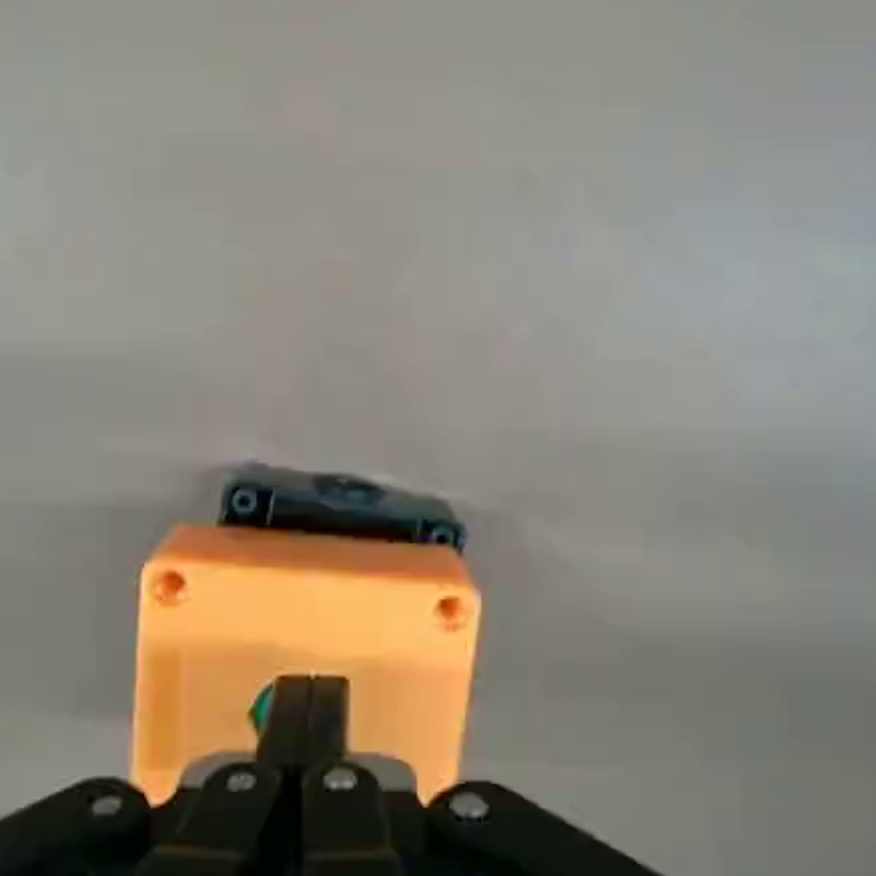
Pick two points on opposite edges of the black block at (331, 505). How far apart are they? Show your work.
True size: about 6.8 cm
Endpoints: (223, 492), (460, 521)
Apparent size = sqrt((460 - 223)^2 + (521 - 492)^2) = 239 px
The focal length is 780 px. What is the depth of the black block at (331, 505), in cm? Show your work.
Distance from the camera = focal length * true size / apparent size = 780 * 6.8 / 239 = 22.2 cm
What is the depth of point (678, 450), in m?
0.253
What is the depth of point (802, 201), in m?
0.241
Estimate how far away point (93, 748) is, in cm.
26.5
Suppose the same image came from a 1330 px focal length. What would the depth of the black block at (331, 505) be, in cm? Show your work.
Distance from the camera = focal length * true size / apparent size = 1330 * 6.8 / 239 = 37.8 cm
